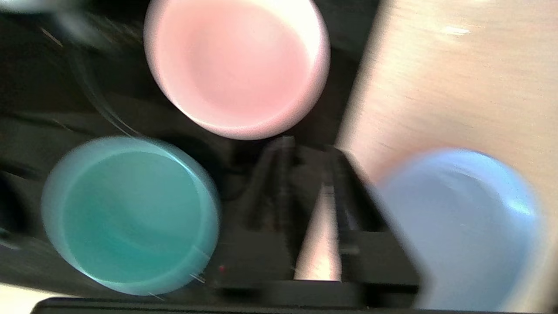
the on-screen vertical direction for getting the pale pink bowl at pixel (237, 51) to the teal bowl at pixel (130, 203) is down
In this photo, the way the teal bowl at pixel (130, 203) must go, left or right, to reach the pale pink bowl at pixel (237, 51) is right.
